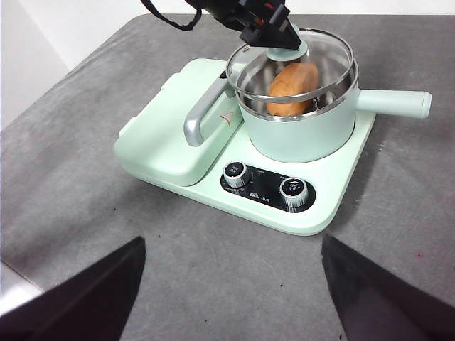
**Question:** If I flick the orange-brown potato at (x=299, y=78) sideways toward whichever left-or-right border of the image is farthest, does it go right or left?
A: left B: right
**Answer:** A

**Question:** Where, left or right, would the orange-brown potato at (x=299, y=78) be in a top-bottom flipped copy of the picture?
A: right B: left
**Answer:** A

